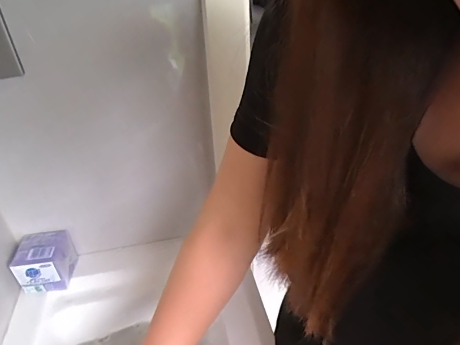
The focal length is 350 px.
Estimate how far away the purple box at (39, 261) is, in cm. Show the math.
Edge pixels: (10, 261), (77, 261)
Physical size ≈ 10.8 cm
Size in pixels = 77 − 10 = 67 px
Depth = focal length × physical size / size in pixels = 350 × 10.8 / 67 = 56.4 cm
